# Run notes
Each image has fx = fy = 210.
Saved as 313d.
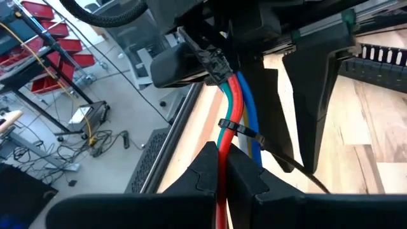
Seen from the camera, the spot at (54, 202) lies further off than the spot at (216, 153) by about 1770 millimetres.
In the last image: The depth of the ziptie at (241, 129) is 97 millimetres.
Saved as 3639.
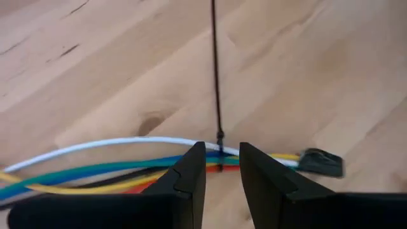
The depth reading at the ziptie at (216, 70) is 192 millimetres.
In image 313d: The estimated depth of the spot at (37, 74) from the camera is 2116 millimetres.
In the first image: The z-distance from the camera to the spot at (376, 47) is 378 millimetres.
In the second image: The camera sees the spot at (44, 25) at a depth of 179 millimetres.
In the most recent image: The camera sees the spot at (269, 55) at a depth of 199 millimetres.
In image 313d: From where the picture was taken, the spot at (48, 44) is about 2193 millimetres away.
